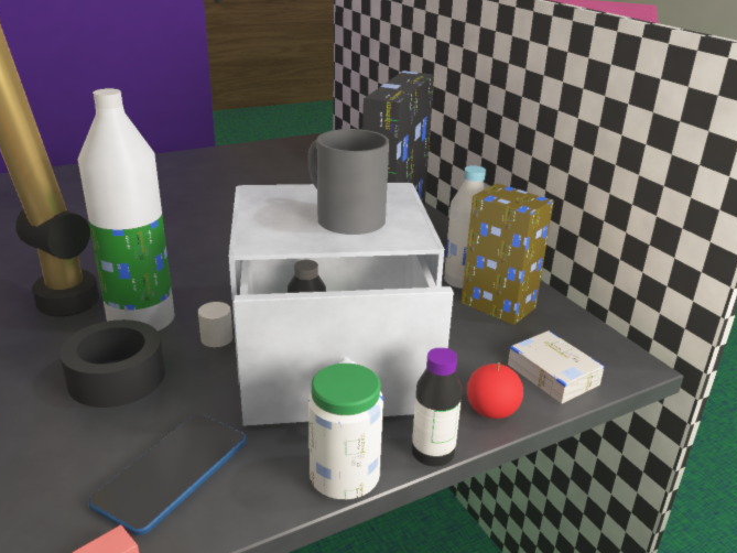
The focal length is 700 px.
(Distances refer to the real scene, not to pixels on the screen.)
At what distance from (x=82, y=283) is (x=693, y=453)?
4.849 ft

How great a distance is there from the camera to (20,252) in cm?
113.6

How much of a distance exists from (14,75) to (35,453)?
43.0 centimetres

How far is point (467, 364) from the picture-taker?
902 mm

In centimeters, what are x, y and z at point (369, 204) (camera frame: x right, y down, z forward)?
(0.2, -8.3, 81.2)

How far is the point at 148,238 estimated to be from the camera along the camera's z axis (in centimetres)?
88.8

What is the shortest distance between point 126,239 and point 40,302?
19.3 cm

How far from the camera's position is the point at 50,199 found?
909mm

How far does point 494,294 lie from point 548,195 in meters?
0.217

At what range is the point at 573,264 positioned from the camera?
108.1 cm

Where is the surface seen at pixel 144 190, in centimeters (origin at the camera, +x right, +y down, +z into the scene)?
(-27.1, -10.5, 86.0)

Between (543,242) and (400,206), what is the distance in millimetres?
217

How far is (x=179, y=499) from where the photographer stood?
68.5 centimetres

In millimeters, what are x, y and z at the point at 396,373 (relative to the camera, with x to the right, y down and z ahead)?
(31, 107, 770)

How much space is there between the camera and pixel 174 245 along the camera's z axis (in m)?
1.175

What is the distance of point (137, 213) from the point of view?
2.834ft

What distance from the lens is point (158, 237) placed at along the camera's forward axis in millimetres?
902

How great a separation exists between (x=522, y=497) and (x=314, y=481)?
30.09 inches
